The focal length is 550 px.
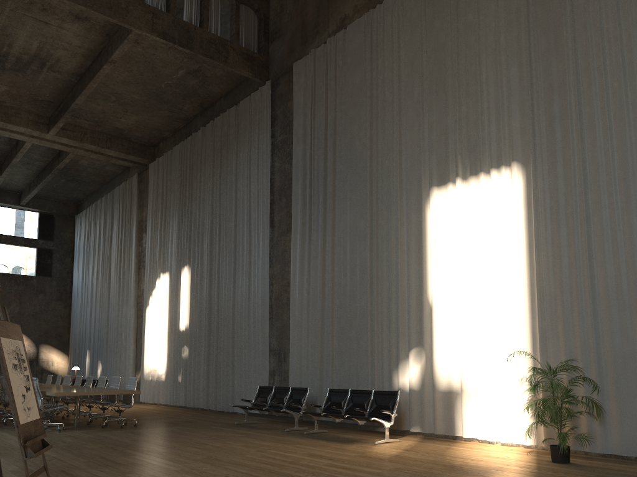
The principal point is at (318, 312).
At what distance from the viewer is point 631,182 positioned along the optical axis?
7.24 meters

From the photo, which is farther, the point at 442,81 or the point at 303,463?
the point at 442,81

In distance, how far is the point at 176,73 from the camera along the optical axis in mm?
15152

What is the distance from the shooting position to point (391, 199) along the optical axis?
10.6 meters

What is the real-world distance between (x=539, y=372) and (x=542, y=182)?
2.93 meters

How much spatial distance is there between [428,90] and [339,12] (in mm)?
4026

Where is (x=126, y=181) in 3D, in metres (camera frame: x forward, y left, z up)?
(21.83, 7.66, 5.25)

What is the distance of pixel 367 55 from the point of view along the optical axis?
447 inches

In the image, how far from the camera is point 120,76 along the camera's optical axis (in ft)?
50.1

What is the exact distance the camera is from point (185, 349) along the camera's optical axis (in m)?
16.7

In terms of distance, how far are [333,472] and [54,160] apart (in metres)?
19.6

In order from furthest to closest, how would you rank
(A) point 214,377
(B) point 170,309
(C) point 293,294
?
(B) point 170,309 → (A) point 214,377 → (C) point 293,294

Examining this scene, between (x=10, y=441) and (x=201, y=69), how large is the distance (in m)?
10.8

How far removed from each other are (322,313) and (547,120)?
5.76 metres

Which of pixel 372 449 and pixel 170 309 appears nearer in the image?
pixel 372 449

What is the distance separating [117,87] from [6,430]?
10.3 metres

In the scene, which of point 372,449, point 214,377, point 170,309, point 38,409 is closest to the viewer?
point 38,409

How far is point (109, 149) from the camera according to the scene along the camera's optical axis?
19.1 metres

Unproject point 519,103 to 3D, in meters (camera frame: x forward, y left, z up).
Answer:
(8.64, -3.18, 3.31)

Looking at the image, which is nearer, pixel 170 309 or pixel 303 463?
pixel 303 463

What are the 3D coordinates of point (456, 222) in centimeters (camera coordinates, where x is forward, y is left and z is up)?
(930, -235, 153)

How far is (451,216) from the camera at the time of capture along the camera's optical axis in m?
9.46

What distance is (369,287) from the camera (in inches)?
425
